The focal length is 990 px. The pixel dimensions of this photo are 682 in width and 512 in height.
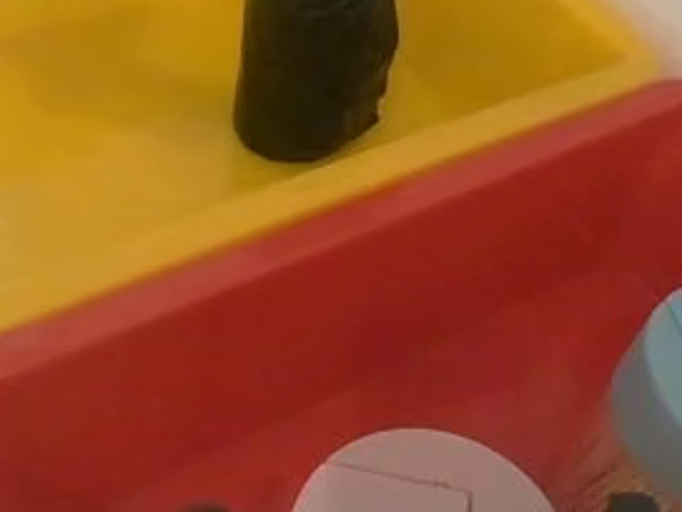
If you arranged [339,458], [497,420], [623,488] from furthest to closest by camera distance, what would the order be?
[497,420] → [623,488] → [339,458]

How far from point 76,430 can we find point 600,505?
0.118m

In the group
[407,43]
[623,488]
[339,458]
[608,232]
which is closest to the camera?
[339,458]

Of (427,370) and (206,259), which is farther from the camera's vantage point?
(427,370)

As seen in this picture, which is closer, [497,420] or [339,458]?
[339,458]

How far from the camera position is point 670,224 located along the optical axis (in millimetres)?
303

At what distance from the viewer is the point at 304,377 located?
259mm

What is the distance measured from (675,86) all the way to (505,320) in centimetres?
8.5

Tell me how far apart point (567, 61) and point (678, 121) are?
4.3 cm

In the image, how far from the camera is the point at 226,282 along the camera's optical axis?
212 mm

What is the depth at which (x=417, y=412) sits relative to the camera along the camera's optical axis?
0.277 meters

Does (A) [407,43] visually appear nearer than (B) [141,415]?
No

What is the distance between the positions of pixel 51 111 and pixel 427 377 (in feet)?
0.515

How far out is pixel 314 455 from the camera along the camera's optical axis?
26.3 centimetres

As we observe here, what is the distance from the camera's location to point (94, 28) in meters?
0.370

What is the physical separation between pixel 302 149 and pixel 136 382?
136 mm

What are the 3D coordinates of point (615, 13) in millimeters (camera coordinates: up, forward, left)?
(75, 308, -85)

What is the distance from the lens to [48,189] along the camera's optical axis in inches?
12.40

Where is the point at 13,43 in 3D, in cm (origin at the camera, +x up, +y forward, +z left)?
(7.5, 35.7, 11.5)

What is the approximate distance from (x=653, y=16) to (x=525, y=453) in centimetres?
15.0

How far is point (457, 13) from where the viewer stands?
34.4cm

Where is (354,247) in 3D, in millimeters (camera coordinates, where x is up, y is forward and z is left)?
(2, 231, -3)

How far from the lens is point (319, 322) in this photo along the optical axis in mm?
245
